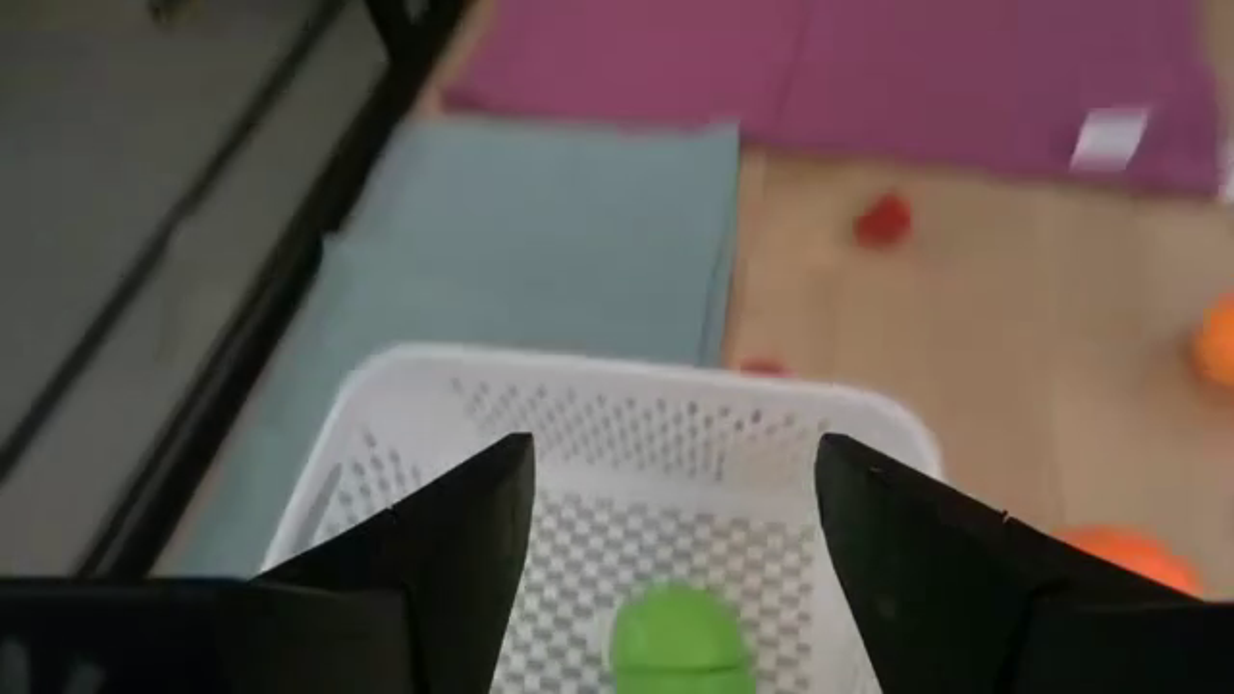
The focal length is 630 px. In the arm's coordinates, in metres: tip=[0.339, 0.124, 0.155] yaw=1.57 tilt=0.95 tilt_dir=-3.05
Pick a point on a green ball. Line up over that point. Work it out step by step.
Green ball: at (679, 654)
Spot straight below the gripper: (698, 607)
Error right in the picture ~ -0.007 m
Error up in the picture ~ -0.015 m
Picture right, in the arm's axes = (cos(yaw), sin(yaw)) = (cos(1.57), sin(1.57)) = (0.001, 1.000)
Picture up, in the arm's axes = (-sin(yaw), cos(yaw)) = (-1.000, 0.001)
Move = error right * picture right + error up * picture up = -0.007 * (0.001, 1.000) + (-0.015) * (-1.000, 0.001) = (0.015, -0.007) m
Target = tip + move = (0.339, 0.124) + (0.015, -0.007) = (0.354, 0.117) m
Distance to move = sqrt(0.015**2 + (-0.007)**2) = 0.017 m
Lined up already (within 0.02 m)? 0.017 < 0.02, so yes
